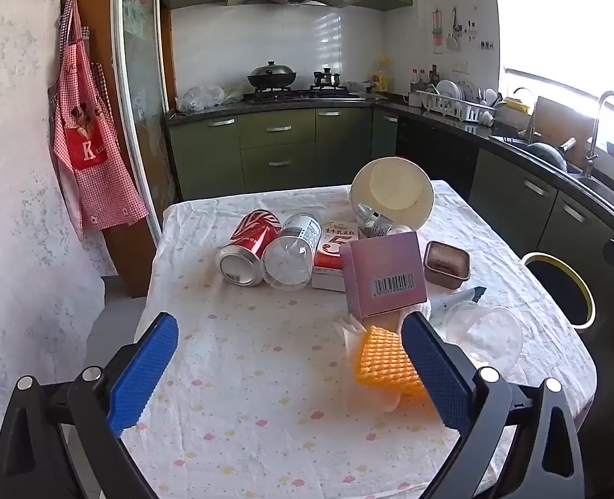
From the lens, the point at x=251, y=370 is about 25.4cm away.
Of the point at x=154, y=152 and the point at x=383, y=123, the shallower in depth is the point at x=154, y=152.
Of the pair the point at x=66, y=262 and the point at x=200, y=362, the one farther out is the point at x=66, y=262.
